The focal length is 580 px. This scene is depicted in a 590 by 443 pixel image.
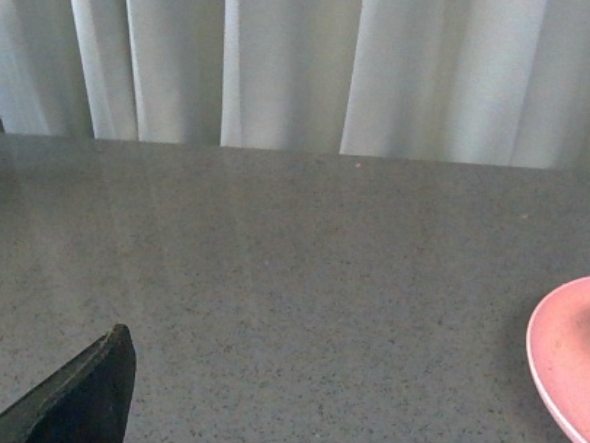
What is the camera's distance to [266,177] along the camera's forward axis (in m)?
0.685

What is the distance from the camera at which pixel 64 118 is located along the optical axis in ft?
2.575

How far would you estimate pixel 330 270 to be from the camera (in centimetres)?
52.3

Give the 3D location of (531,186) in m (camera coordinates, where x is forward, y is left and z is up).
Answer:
(0.658, -0.271, 0.040)

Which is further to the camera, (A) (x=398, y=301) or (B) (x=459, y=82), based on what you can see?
(B) (x=459, y=82)

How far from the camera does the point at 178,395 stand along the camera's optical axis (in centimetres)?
40.0

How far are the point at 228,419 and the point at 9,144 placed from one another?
1.890 feet

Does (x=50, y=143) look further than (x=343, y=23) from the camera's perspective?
Yes

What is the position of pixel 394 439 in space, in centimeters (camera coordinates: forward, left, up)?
(36.6, -6.4, -13.9)

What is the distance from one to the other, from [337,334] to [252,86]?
358mm

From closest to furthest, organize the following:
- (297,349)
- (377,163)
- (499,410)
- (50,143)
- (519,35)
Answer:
(499,410) < (297,349) < (519,35) < (377,163) < (50,143)

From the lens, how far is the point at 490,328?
452 millimetres

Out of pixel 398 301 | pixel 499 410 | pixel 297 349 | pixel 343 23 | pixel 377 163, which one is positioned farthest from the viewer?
pixel 377 163

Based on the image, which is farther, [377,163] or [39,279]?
[377,163]

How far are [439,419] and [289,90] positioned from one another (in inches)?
17.54

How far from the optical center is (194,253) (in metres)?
0.550

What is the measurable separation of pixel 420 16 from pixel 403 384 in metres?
0.413

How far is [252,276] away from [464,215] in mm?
239

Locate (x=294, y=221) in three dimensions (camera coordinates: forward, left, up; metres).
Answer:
(0.597, 0.000, 0.000)

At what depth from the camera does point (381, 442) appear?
0.364 m

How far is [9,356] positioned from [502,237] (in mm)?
447

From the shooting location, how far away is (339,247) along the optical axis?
0.556m

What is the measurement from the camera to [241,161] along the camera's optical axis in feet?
2.385
